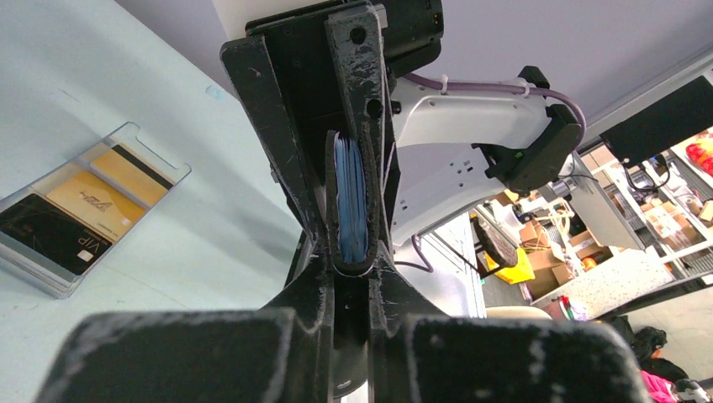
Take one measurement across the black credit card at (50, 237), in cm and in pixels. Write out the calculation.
Actual size ≈ 4.5 cm
Edges: (41, 253), (65, 212)
Apparent size = √((65 − 41)² + (253 − 212)²) = 48 px
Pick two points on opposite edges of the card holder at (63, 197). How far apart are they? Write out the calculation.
Actual size ≈ 19.2 cm
Edges: (11, 271), (139, 141)
Apparent size = √((139 − 11)² + (271 − 141)²) = 182 px
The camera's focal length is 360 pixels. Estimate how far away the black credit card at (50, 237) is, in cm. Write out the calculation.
Distance = focal length × actual size ÷ apparent size = 360 × 4.5 ÷ 48 = 33.8 cm
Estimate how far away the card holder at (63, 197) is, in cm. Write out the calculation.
Distance = focal length × actual size ÷ apparent size = 360 × 19.2 ÷ 182 = 38.0 cm
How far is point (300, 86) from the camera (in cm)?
18.0
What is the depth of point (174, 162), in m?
0.486
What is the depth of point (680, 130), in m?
0.775
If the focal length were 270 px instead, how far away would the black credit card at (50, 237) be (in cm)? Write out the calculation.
Distance = focal length × actual size ÷ apparent size = 270 × 4.5 ÷ 48 = 25.3 cm
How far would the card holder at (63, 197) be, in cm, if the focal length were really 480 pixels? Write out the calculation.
Distance = focal length × actual size ÷ apparent size = 480 × 19.2 ÷ 182 = 50.6 cm
